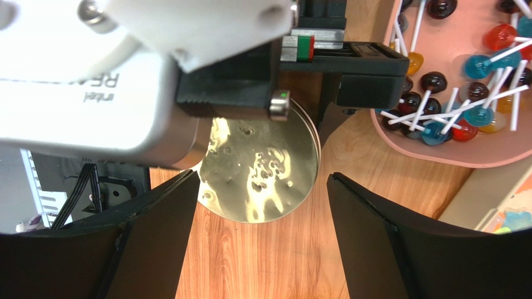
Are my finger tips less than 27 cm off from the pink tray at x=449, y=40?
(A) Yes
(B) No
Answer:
(A) Yes
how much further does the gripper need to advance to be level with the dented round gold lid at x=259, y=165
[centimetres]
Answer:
0.7 cm
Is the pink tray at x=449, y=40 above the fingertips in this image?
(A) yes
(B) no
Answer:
(A) yes
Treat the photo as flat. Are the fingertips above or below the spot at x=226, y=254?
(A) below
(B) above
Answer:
(B) above
